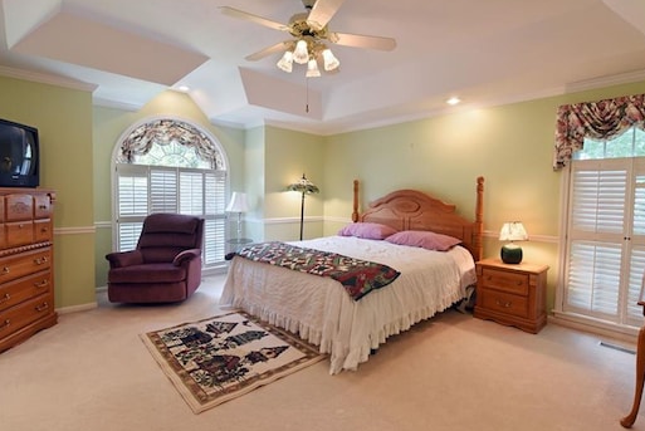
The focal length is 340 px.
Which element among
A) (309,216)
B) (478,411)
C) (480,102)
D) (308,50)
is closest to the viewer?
(478,411)

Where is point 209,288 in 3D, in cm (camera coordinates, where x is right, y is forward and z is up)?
(-159, 494, -103)

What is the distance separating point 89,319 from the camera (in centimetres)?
376

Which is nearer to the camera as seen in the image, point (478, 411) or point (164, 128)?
point (478, 411)

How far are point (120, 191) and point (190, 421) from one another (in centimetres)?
374

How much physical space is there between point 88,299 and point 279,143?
3368 mm

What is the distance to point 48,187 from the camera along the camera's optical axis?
150 inches

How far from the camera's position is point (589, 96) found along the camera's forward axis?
3.25m

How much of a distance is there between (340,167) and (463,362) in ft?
12.9

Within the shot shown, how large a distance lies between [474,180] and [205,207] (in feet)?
13.4

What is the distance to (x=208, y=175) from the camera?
558 centimetres

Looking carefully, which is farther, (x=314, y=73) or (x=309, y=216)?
(x=309, y=216)

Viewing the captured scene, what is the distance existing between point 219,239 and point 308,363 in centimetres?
353

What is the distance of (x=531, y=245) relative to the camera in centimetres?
372

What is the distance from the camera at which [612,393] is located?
7.47 feet

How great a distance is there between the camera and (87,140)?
4016mm

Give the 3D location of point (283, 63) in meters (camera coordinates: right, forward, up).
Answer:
(-0.31, 2.74, 1.23)

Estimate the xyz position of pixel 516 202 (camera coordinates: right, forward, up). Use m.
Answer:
(2.26, 3.82, 0.15)

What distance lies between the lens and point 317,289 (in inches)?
117

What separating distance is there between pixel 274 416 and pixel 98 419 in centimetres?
106

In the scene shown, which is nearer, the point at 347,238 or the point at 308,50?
the point at 308,50

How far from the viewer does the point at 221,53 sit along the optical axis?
3649 millimetres

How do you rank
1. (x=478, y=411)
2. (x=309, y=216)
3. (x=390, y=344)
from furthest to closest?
1. (x=309, y=216)
2. (x=390, y=344)
3. (x=478, y=411)
